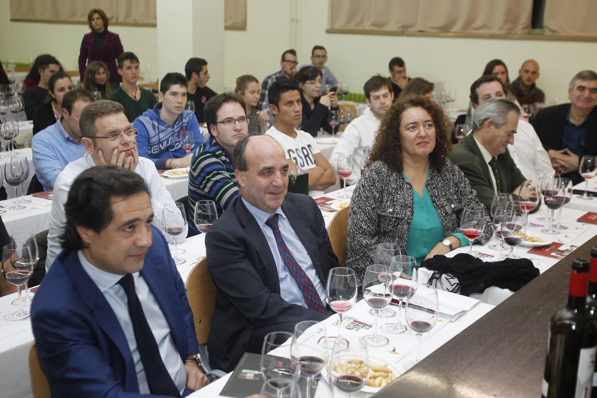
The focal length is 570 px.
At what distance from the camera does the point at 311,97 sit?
6336 millimetres

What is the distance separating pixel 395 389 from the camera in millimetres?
1008

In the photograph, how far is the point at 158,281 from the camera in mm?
1858

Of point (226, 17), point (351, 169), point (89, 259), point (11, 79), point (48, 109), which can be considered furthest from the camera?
point (226, 17)

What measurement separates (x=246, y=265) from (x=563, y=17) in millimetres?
6807

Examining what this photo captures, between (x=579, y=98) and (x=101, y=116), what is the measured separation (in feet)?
12.8

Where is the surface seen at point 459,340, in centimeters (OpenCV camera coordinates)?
(34, 30, 122)

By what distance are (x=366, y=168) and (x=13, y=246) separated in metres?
1.71

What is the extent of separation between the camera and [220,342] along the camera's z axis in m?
2.14

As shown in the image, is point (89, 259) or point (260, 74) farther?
point (260, 74)

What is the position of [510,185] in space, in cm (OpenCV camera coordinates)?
(134, -9, 359)

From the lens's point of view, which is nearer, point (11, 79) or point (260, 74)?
point (11, 79)

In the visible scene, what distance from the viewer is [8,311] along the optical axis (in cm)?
209

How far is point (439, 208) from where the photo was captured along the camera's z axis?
286 cm

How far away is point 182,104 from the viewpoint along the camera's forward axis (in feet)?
15.5

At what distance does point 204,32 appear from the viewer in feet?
22.7

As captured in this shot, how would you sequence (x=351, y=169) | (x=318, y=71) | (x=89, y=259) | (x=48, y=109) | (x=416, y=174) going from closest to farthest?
(x=89, y=259)
(x=416, y=174)
(x=351, y=169)
(x=48, y=109)
(x=318, y=71)

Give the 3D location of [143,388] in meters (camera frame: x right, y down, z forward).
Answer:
(-0.48, 0.58, 1.75)

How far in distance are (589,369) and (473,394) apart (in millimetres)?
200

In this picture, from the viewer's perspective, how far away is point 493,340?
124 centimetres

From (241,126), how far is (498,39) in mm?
5770

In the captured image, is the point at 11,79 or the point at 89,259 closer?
the point at 89,259

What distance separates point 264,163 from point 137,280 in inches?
28.3
